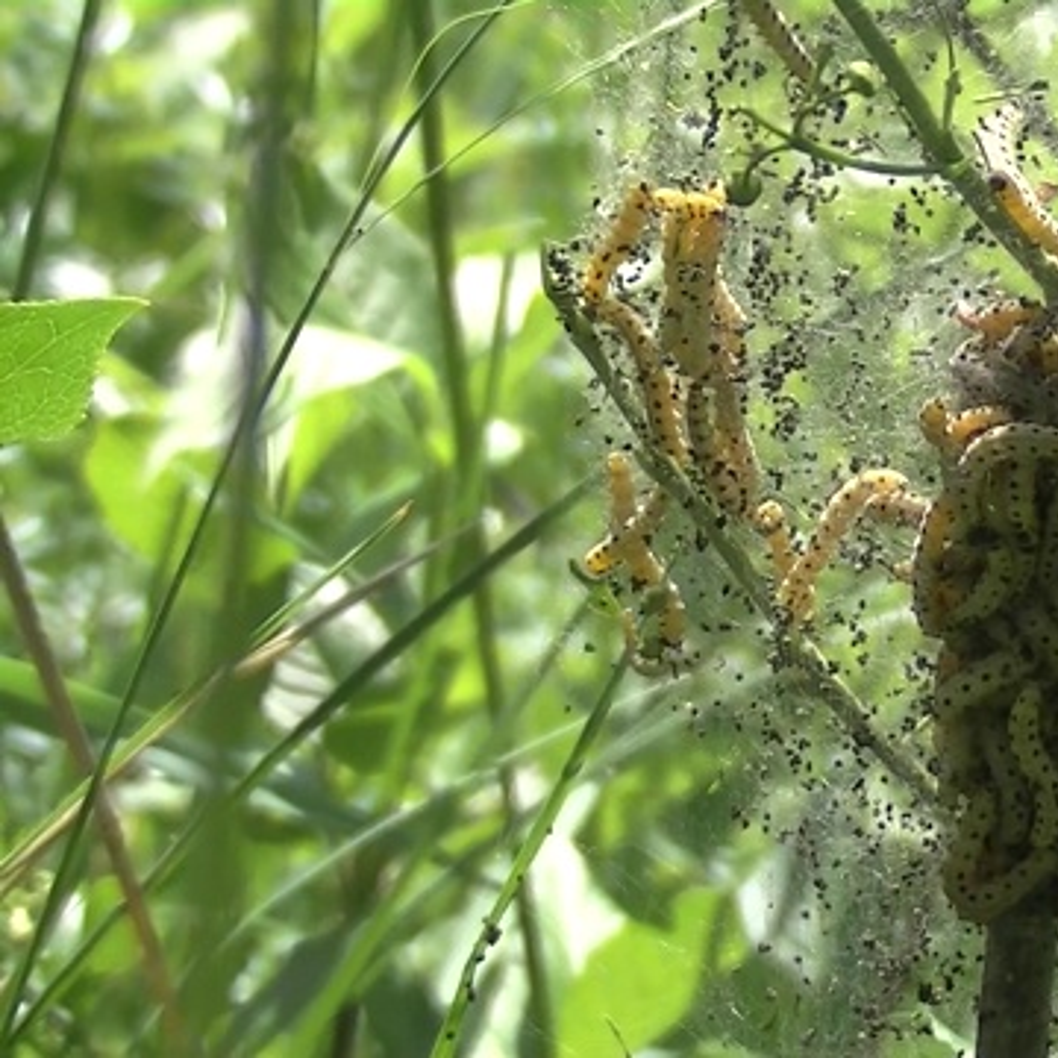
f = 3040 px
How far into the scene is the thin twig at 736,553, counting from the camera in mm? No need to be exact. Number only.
295
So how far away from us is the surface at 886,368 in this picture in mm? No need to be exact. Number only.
317
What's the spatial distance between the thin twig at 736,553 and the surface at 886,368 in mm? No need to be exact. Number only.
32
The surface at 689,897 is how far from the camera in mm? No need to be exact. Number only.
387
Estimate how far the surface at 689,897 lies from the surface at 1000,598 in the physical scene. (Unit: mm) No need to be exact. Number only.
119
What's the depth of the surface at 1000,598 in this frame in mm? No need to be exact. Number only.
281
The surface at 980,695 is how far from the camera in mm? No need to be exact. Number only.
281
